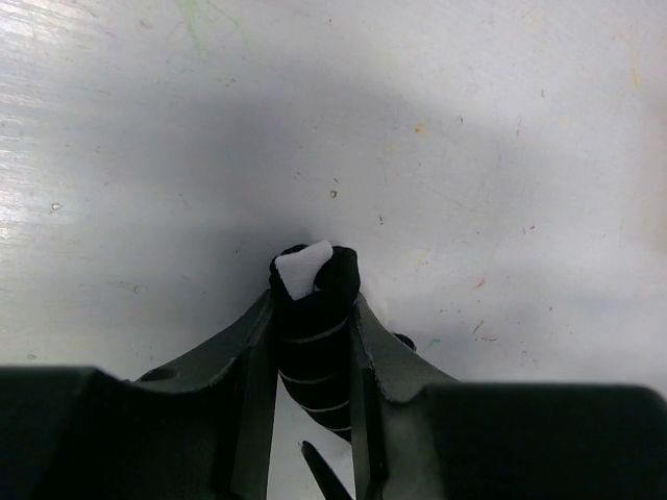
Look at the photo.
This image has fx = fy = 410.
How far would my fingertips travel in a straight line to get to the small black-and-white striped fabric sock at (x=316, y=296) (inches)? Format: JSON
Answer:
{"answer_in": 0.7}
